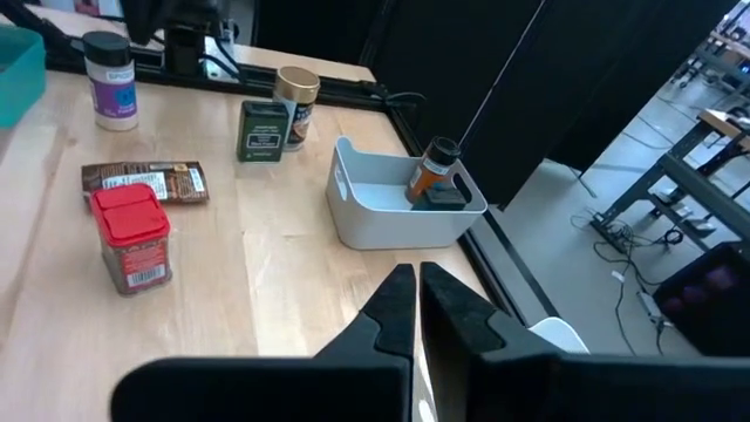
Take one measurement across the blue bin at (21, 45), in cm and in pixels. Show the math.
Real size ≈ 10.4 cm
Edges: (22, 29), (22, 115)
Size in pixels = 115 - 29 = 86 px
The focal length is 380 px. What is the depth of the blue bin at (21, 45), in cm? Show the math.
Distance = focal length * real size / size in pixels = 380 * 10.4 / 86 = 46.0 cm
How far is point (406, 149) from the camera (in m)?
0.69
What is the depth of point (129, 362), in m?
0.32
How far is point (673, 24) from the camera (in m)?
2.08
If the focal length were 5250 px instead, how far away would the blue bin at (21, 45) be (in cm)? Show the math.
Distance = focal length * real size / size in pixels = 5250 * 10.4 / 86 = 634.9 cm
